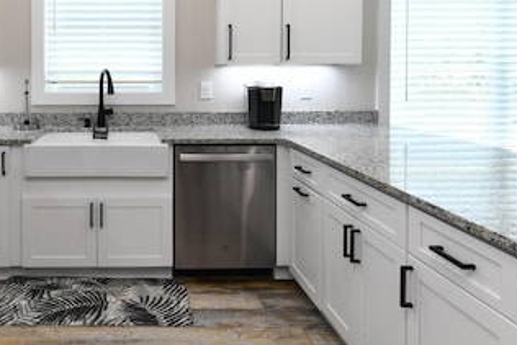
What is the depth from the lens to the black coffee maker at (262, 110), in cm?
515.6
